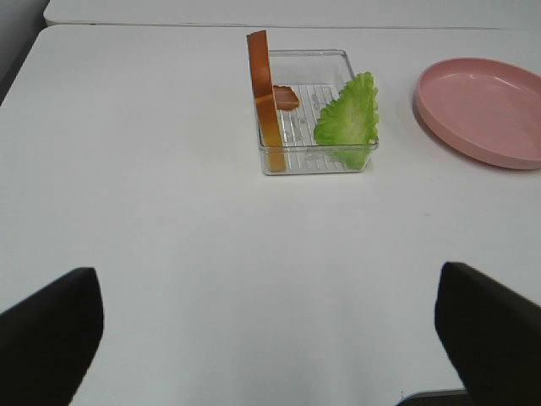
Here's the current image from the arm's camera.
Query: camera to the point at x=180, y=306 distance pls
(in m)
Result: 0.368
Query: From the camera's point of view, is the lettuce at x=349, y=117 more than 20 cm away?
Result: Yes
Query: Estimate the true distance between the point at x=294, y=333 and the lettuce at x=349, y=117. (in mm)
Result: 269
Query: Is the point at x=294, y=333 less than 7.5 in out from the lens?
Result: No
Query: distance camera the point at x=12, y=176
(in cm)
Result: 45.7
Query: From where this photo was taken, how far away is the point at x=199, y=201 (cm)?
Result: 44.7
